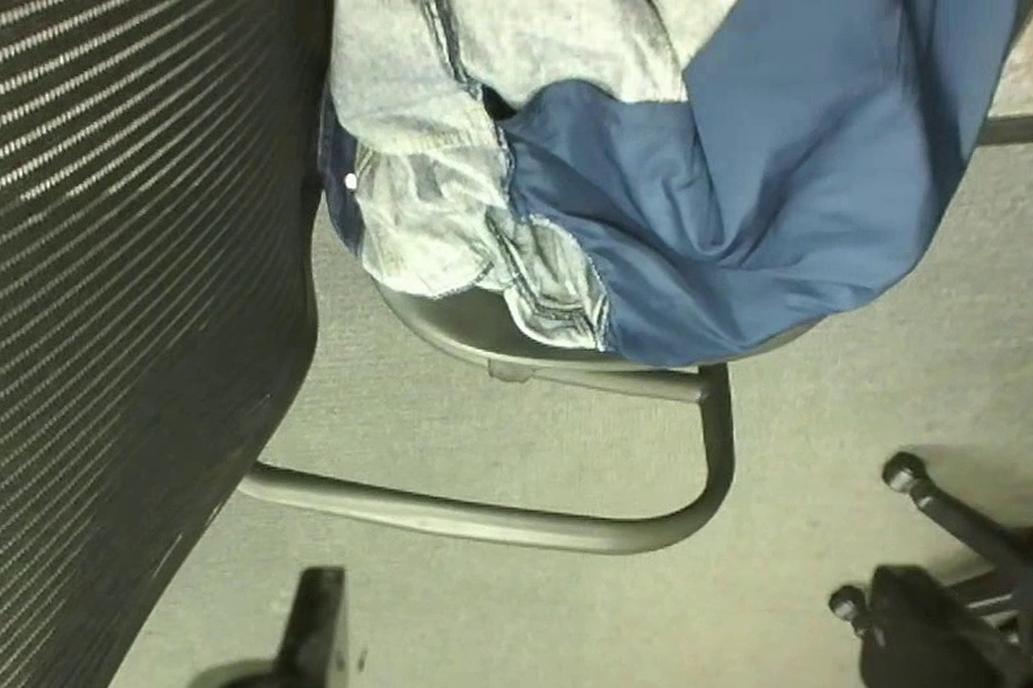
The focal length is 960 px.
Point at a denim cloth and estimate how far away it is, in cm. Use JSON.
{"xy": [727, 197], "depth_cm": 54.5}
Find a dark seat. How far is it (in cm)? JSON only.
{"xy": [478, 326], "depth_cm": 74.6}
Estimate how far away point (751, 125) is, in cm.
51.7
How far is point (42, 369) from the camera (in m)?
0.407
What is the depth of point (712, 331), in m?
0.670
